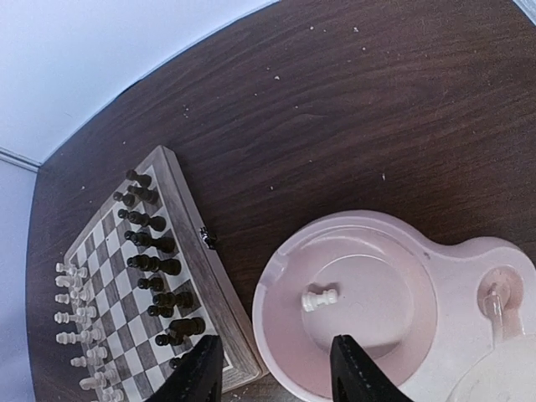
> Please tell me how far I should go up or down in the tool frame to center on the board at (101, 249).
Down 114 millimetres.
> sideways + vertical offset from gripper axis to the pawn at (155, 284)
Left 123 millimetres, down 102 millimetres.
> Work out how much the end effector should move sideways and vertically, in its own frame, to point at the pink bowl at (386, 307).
Right 88 millimetres, down 72 millimetres.
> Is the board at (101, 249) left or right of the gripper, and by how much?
Left 238 millimetres.
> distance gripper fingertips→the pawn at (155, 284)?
About 219 millimetres.
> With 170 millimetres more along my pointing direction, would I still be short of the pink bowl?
No.
